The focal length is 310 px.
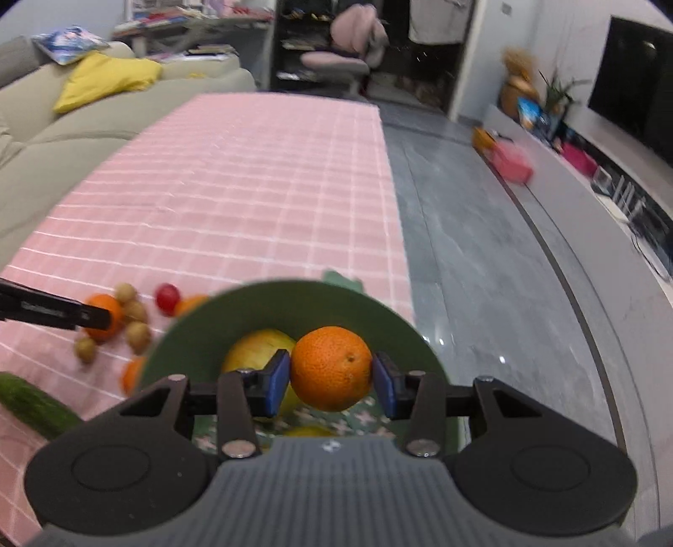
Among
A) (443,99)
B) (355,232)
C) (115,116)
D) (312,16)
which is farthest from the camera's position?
(443,99)

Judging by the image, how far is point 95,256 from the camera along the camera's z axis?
0.322 m

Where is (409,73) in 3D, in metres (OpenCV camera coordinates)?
(0.948, -2.581, 3.178)

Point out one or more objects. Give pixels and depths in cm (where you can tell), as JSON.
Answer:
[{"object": "large yellow-green citrus fruit", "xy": [256, 344], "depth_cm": 21.0}, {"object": "dark green cucumber", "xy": [35, 405]}, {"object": "deep green plastic bowl", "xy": [378, 313], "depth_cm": 22.2}, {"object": "small round orange tangerine", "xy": [330, 367], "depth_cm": 12.2}]

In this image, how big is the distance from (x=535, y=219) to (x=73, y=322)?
1804mm

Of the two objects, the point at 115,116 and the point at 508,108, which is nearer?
the point at 115,116

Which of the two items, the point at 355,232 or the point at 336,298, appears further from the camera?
the point at 355,232

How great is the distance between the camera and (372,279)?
1.158 ft

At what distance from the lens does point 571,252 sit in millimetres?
1249

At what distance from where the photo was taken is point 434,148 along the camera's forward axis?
73.30 inches

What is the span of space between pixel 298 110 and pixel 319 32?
2131 millimetres

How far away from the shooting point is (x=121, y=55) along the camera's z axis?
1.076 metres

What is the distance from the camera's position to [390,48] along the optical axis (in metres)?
2.876

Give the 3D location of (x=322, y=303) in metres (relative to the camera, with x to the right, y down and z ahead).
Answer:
(-0.008, 0.015, 0.232)

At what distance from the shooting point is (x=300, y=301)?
231mm

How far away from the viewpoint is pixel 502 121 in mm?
2024

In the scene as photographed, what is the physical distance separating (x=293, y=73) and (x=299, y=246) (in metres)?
2.708

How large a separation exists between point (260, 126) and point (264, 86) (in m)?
2.266
